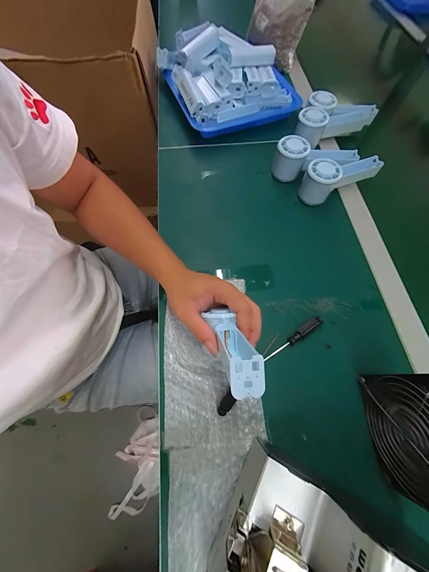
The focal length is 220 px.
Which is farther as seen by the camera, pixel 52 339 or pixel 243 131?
pixel 243 131

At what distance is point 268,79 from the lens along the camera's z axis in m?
0.481

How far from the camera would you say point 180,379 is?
0.945 ft

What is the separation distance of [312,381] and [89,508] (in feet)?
3.199

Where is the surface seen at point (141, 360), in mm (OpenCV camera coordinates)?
(-150, 154, 452)

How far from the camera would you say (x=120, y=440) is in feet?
3.131

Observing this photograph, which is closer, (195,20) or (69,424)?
(195,20)

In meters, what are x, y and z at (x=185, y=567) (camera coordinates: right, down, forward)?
(-0.029, 0.280, 0.218)

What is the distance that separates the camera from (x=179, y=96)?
489 millimetres

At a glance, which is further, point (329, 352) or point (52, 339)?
point (329, 352)

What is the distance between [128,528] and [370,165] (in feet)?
4.150

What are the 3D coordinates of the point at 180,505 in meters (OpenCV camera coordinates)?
(-0.037, 0.241, 0.240)

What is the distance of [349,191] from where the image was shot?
41.7cm

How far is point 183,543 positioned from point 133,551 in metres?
0.826

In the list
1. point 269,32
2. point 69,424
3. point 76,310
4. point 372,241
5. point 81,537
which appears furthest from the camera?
point 69,424

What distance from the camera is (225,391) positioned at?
285mm

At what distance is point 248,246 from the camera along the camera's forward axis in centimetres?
50.2

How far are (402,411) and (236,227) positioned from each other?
0.404 meters

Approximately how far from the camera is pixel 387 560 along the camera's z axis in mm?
125

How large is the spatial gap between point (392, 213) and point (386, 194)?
0.085 meters

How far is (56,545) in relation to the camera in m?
0.678

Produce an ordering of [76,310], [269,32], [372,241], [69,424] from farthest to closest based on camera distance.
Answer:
[69,424] > [269,32] > [372,241] > [76,310]

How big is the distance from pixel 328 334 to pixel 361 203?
0.874 feet
